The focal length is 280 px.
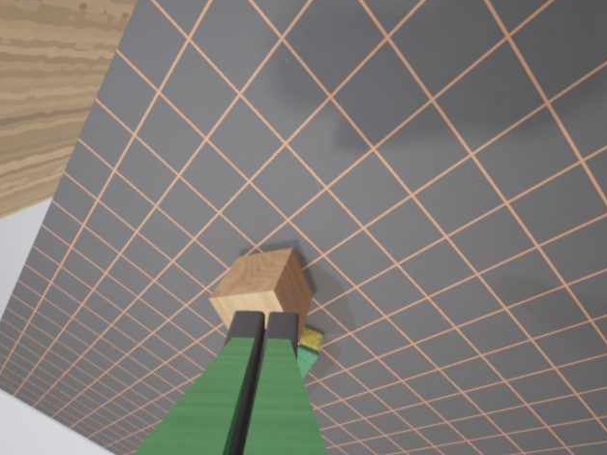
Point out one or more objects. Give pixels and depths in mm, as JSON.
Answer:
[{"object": "cube", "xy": [264, 287], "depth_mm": 189}]

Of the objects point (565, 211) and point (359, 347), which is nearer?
point (565, 211)

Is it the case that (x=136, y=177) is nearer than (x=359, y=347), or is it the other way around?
(x=136, y=177)

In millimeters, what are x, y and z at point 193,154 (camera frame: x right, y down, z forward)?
(-79, -52, 205)

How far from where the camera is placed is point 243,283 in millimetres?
202

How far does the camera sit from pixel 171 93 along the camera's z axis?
0.187 meters

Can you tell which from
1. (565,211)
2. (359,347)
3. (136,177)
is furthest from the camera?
(359,347)

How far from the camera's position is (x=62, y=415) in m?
0.540

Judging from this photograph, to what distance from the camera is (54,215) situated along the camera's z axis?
26.8 centimetres

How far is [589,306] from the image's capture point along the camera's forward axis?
7.63 inches

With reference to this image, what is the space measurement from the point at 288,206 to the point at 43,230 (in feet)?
0.846

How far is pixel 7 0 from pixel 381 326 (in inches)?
23.36

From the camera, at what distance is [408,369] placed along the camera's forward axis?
266 mm

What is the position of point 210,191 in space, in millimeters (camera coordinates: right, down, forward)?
(-71, -27, 217)

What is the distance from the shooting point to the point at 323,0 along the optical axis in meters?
0.147

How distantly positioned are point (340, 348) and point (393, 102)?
22.2 centimetres

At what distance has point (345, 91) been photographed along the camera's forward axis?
0.164m

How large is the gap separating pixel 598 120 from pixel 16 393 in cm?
87.7
